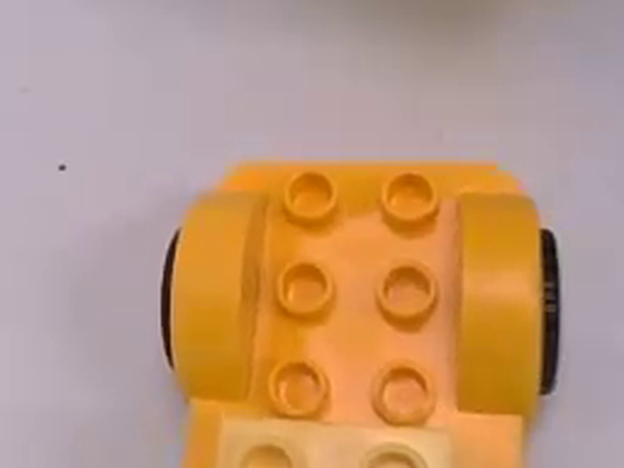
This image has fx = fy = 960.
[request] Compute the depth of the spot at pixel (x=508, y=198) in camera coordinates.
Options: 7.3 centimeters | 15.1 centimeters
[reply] 15.1 centimeters
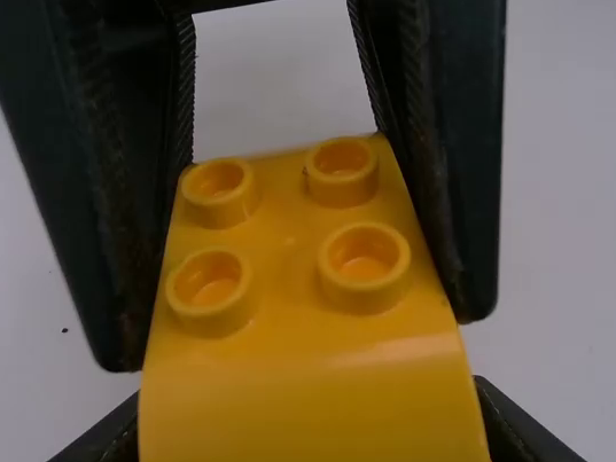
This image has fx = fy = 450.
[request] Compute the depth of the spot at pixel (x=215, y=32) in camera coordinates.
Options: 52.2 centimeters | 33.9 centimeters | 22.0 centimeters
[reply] 22.0 centimeters
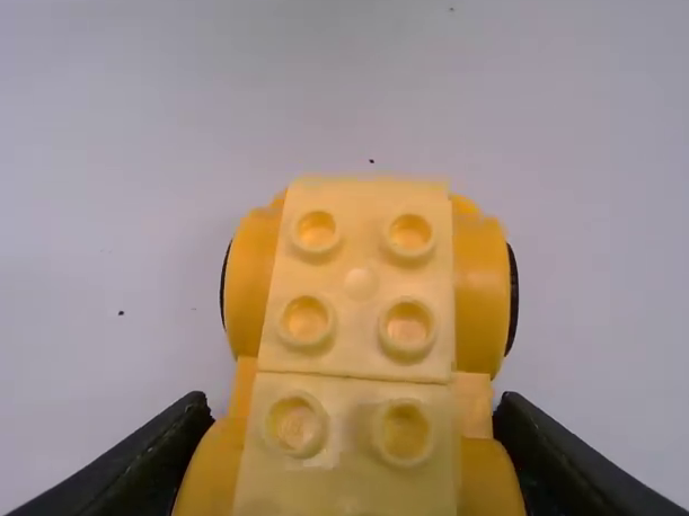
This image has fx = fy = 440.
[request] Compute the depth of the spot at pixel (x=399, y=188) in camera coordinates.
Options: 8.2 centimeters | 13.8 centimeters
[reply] 8.2 centimeters
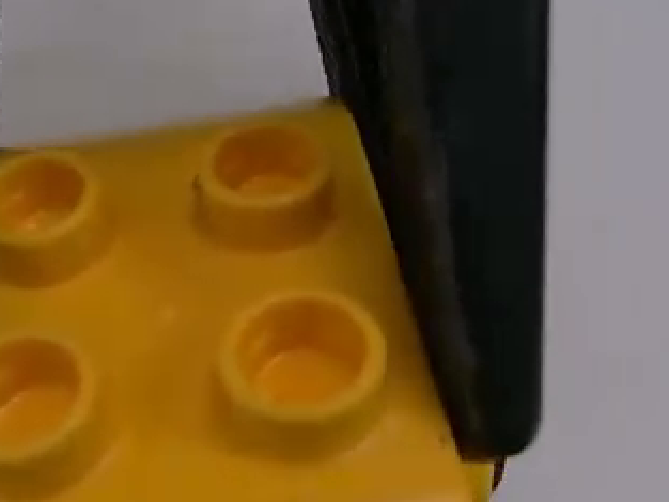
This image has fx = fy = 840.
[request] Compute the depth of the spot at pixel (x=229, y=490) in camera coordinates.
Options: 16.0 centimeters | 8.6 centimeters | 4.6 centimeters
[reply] 4.6 centimeters
